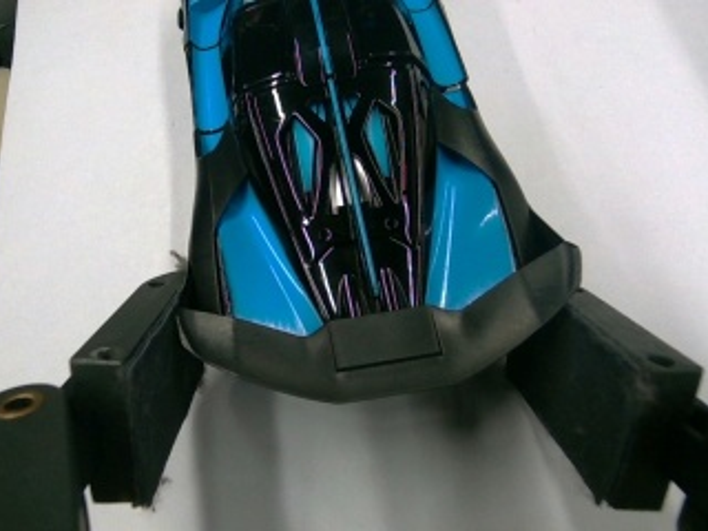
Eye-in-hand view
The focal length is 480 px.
is pixel (680,235) behind pixel (423,244) depth-wise
Answer yes or no. Answer: Yes.
is pixel (456,129) behind pixel (669,118) depth-wise
Answer yes or no. Answer: No.
is pixel (330,361) behind pixel (189,140) depth-wise
Answer yes or no. Answer: No.
How far from pixel (330,361) is pixel (669,118)? I need it in cm. Answer: 12.2
Give me the range from the camera to pixel (616,275). I need it in cm. Answer: 11.7
How distant is pixel (189,140) from pixel (456,129)? I need it in cm. Answer: 8.0
